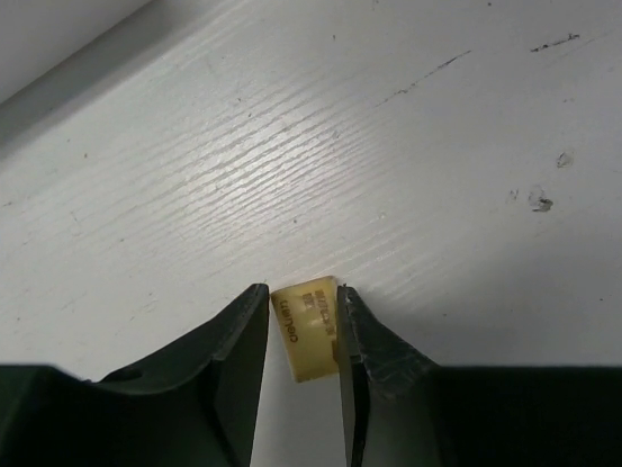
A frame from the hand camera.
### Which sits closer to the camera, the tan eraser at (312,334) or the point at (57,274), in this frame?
The tan eraser at (312,334).

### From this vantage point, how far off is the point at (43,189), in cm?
Roughly 17.5 centimeters.

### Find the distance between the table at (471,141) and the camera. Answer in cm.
Its depth is about 15.3 centimeters.

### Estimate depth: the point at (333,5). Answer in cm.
Roughly 16.0 centimeters from the viewpoint.

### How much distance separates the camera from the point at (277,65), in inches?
Its depth is about 6.4 inches.

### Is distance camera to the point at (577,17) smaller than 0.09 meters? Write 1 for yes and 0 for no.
0

